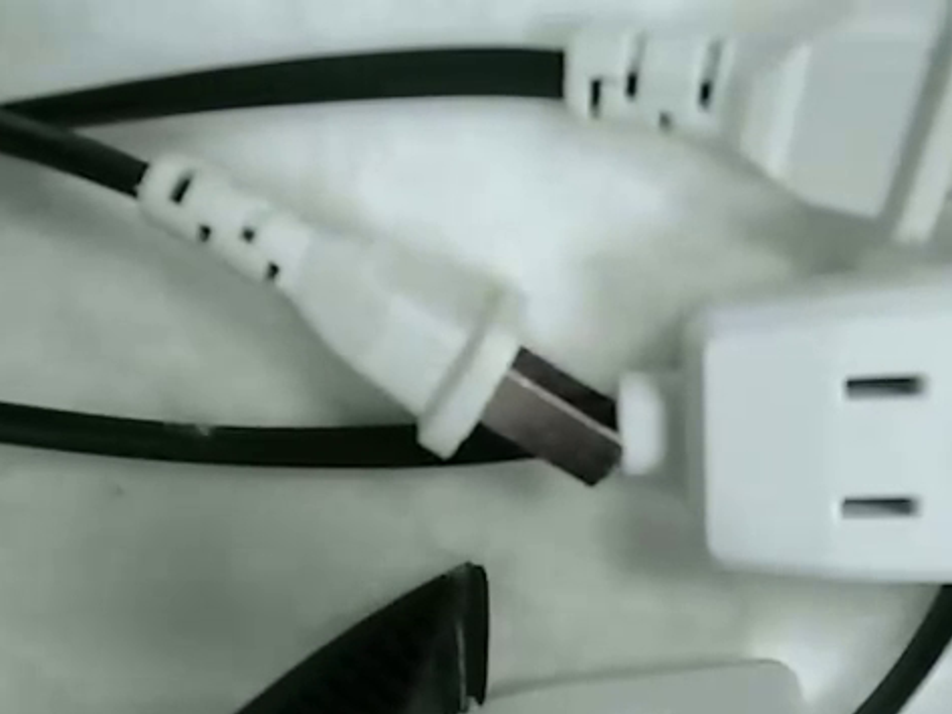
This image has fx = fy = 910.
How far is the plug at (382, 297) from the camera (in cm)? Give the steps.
Real size ≈ 4.5 cm
Opposite edges: (260, 197), (602, 477)
Size in the image = √((602 − 260)² + (477 − 197)²) = 442 px
Distance from the camera = focal length × real size / size in the image = 910 × 4.5 / 442 = 9.3 cm
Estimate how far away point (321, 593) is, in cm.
12.3
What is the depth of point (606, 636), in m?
0.123
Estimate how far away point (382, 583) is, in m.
0.122
